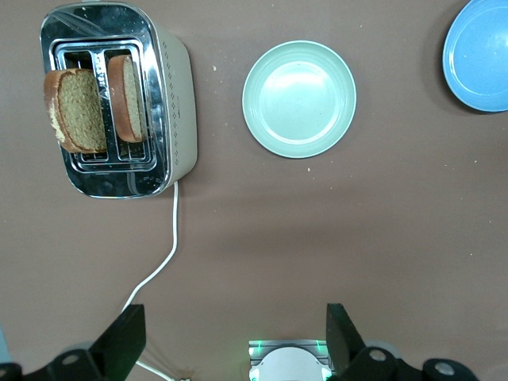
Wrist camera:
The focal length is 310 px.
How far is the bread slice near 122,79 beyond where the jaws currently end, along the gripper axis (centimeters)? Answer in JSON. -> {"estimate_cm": 19.9}
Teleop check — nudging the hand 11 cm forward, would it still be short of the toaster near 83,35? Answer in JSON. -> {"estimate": true}
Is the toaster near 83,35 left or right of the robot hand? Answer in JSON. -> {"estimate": "left"}
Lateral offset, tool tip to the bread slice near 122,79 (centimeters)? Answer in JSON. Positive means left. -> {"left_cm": 14.2}
